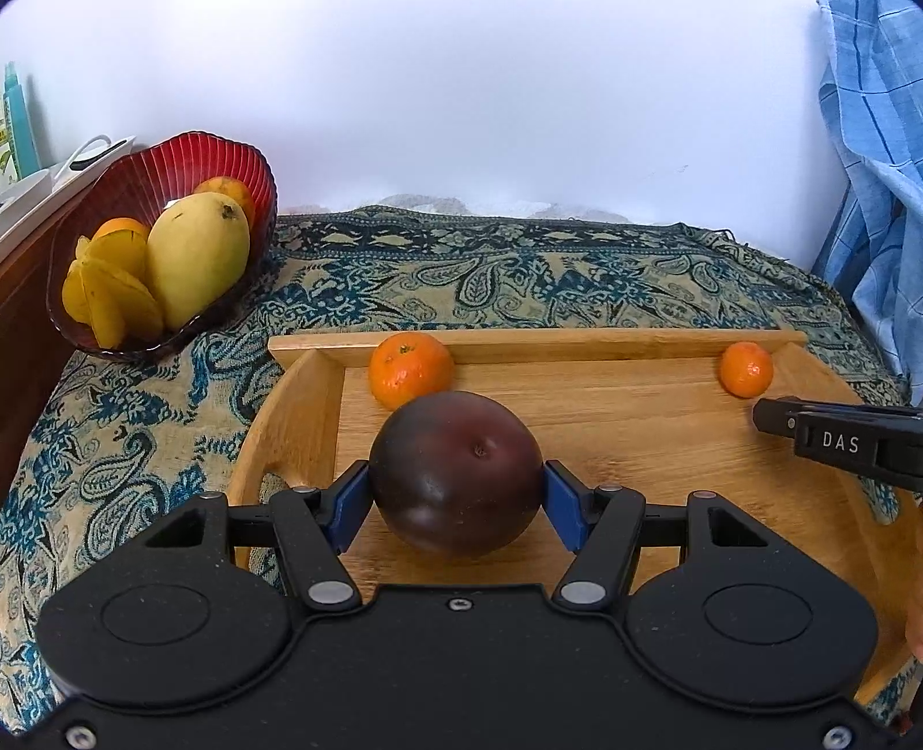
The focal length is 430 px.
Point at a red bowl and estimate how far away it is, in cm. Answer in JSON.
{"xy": [139, 183], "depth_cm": 29.5}
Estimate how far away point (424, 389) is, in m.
0.20
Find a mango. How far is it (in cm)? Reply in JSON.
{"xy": [200, 240], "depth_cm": 22.7}
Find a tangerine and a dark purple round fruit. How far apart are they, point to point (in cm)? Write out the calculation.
Tangerine: at (411, 363), depth ~ 19.8 cm
Dark purple round fruit: at (456, 477), depth ~ 12.5 cm
Gap across the image ~ 4.0 cm
Depth gap = 19.8 - 12.5 = 7.3 cm
Distance = sqrt(gap across the image**2 + depth gap**2) = sqrt(4.0**2 + 7.3**2) = 8.3 cm
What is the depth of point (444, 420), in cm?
13.7
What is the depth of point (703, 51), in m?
0.34
